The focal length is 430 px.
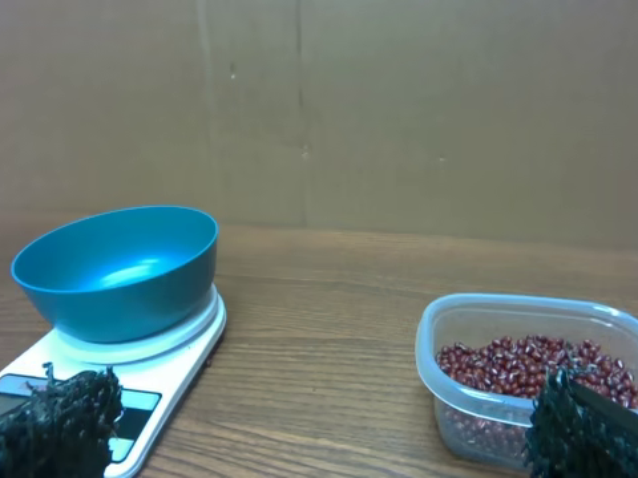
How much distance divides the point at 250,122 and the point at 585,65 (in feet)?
1.413

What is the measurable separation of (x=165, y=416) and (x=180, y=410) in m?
0.024

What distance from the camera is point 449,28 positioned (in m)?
0.513

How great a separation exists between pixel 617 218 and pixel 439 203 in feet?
0.749

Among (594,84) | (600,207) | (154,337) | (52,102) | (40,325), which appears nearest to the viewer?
(154,337)

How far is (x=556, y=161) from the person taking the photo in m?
0.541

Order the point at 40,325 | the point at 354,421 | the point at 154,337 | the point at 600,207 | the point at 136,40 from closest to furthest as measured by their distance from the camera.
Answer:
the point at 354,421, the point at 154,337, the point at 40,325, the point at 600,207, the point at 136,40

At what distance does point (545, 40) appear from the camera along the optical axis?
493 mm

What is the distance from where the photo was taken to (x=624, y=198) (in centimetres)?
53.8

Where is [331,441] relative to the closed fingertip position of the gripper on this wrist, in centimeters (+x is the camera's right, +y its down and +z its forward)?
(0.7, 11.0, 21.1)

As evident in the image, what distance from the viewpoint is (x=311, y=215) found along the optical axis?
653 millimetres

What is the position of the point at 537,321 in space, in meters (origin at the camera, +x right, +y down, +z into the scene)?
(0.168, 0.064, 0.326)

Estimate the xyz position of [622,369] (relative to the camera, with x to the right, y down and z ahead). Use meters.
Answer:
(0.213, 0.092, 0.295)

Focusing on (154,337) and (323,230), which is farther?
(323,230)

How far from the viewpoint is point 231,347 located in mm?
407

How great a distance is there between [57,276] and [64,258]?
2.0 cm

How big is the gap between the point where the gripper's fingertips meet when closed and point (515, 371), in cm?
25.3

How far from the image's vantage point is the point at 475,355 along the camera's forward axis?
32.5 cm

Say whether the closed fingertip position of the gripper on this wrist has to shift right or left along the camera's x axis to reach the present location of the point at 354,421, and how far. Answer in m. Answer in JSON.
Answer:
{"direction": "right", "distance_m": 0.024}

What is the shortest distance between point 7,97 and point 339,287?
24.74 inches

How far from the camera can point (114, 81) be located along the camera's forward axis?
64.3 centimetres

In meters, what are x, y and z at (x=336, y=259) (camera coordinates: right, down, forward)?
(0.024, 0.027, 0.561)

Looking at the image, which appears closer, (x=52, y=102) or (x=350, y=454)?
(x=350, y=454)

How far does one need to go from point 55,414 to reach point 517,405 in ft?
0.759

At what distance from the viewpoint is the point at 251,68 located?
0.587 metres

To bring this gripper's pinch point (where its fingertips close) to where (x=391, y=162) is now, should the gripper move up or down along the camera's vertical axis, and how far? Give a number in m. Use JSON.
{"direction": "up", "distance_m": 0.140}
